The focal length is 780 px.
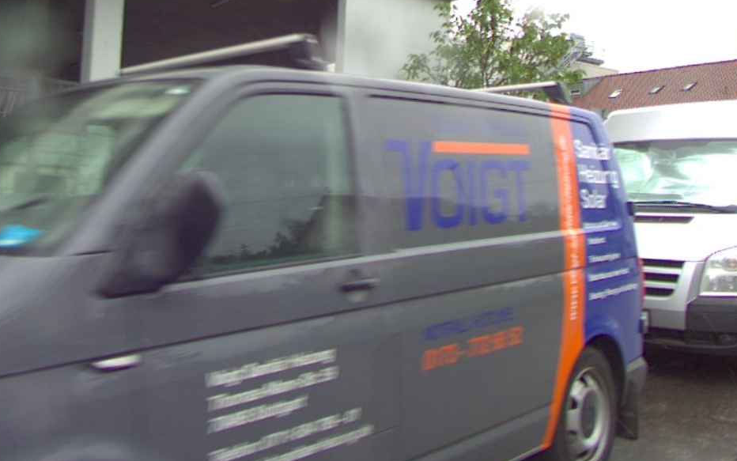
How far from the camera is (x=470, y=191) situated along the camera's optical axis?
343 cm

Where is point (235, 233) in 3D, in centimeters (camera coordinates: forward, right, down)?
(332, -57, 2)

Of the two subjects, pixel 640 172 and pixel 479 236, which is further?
pixel 640 172

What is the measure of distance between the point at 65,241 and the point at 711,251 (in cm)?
484

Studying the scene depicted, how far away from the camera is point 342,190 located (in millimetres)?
2880

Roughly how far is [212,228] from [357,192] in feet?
2.60

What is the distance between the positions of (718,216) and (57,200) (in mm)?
5813

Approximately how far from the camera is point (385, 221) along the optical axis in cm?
295

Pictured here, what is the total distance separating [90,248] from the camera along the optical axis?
376 cm

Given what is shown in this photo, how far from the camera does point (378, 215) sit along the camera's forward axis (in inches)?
116

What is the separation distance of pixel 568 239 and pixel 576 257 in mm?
133

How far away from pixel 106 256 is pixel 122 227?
0.80ft

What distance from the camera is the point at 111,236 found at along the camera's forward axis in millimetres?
3813

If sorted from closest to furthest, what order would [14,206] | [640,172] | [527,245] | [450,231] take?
1. [14,206]
2. [450,231]
3. [527,245]
4. [640,172]

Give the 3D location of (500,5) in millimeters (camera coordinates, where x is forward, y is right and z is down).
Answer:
(13237, 2123, -3552)

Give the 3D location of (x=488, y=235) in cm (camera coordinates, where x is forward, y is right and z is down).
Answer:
(348, 49, 1)

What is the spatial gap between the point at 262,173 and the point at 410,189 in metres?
0.74

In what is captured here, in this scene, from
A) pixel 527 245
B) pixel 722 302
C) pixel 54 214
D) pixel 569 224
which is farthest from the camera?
pixel 722 302

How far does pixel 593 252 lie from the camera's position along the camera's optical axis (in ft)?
13.9

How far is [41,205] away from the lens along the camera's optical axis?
206 cm

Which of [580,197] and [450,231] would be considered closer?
[450,231]

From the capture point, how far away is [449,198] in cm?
329

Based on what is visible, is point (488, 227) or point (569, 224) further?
point (569, 224)
